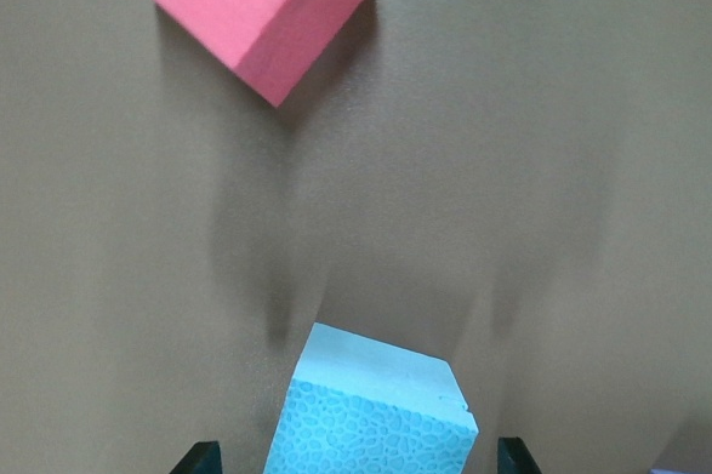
Looking at this photo, which side of the pink block located at (x=268, y=32) holds the light blue block located at (x=376, y=433), left or right?
Right
With left and right reversed by mistake, which of the pink block located at (x=268, y=32) or the light blue block located at (x=376, y=433) would be picked as 'the one on the right'?
The pink block
Ranking the objects by how close they appear to the image's bottom edge, closest first, does the light blue block located at (x=376, y=433) rank above the pink block located at (x=268, y=32)?
Yes
